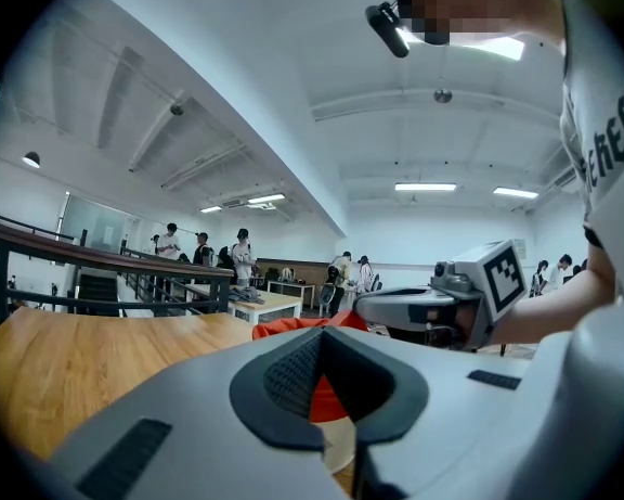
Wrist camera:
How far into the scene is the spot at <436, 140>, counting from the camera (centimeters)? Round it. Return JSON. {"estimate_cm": 217}
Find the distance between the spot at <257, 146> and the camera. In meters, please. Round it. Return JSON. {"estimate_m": 1.36}
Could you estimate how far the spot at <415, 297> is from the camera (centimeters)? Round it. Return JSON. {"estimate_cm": 14}
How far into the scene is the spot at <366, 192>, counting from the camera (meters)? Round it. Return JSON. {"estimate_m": 4.26}
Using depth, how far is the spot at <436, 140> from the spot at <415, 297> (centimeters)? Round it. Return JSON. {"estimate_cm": 360}
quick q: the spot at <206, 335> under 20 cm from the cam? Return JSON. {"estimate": false}
